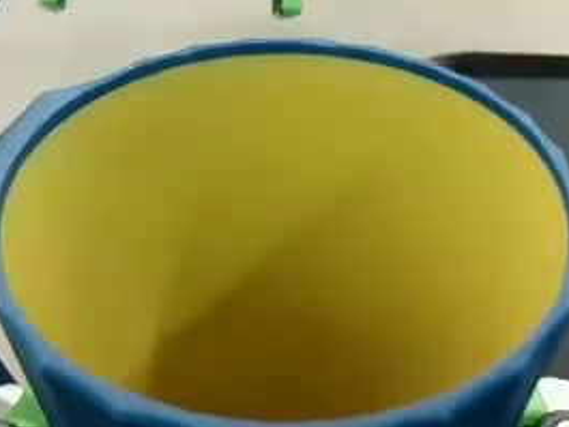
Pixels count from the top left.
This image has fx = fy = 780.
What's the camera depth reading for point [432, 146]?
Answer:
~0.114 meters.
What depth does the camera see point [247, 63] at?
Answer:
~0.116 meters.
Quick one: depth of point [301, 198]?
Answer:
~0.130 meters.
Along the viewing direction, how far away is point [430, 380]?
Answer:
~0.130 meters.
